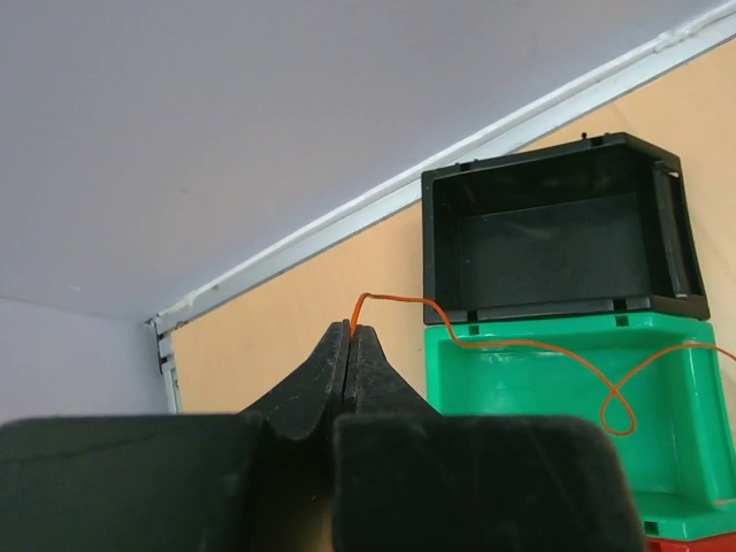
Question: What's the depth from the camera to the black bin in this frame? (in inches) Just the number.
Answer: 14.3

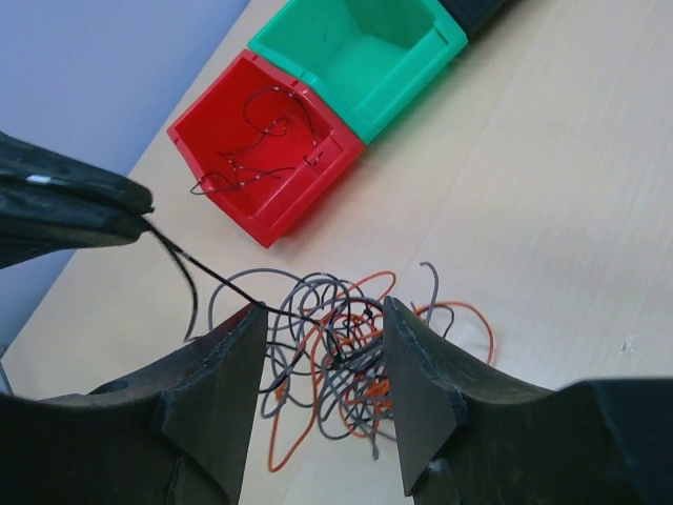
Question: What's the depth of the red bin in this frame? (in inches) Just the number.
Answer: 18.3

